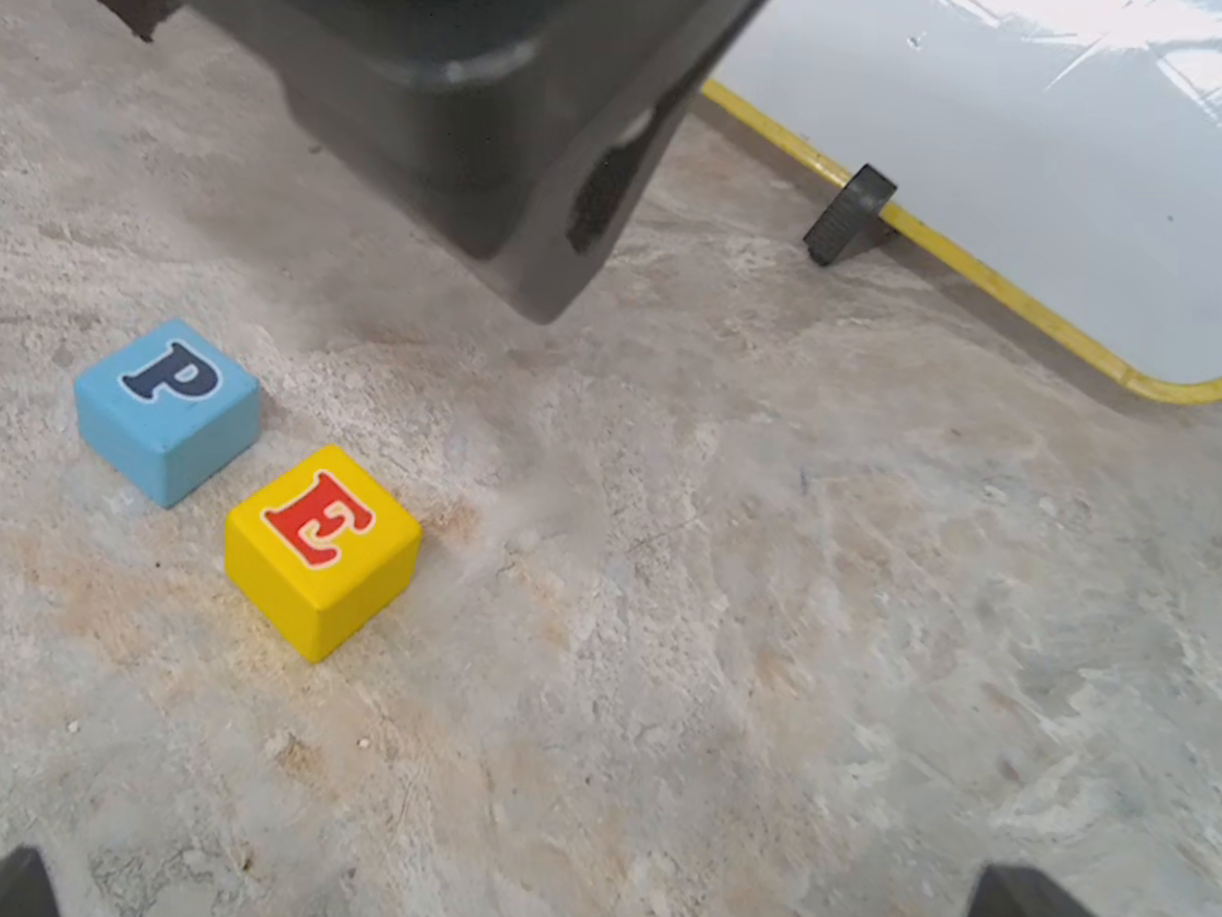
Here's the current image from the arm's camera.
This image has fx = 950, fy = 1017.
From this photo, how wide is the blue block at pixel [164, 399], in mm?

That'd be about 34 millimeters.

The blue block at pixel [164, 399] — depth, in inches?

Depth: 8.2 inches.

